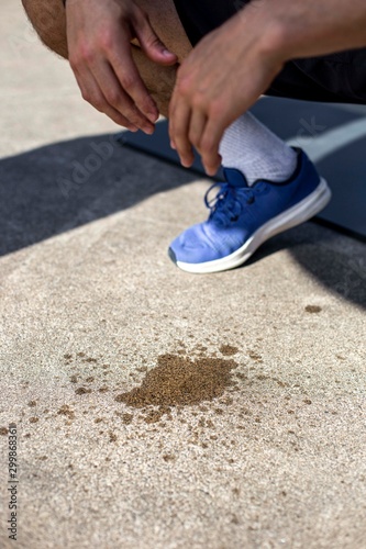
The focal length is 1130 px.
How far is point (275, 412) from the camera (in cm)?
130.8
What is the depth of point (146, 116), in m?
1.277
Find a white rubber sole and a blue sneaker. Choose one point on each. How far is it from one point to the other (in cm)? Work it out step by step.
White rubber sole: pixel (267, 232), depth ≈ 159.4 cm
Blue sneaker: pixel (248, 217), depth ≈ 157.6 cm
Gap across the image ≈ 3.4 cm
Depth gap = 159.4 - 157.6 = 1.8 cm
Straight-line distance = sqrt(gap across the image^2 + depth gap^2) = sqrt(3.4^2 + 1.8^2) = 3.8 cm
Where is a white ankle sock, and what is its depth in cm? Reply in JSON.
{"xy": [256, 150], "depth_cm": 156.9}
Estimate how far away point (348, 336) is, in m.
1.426
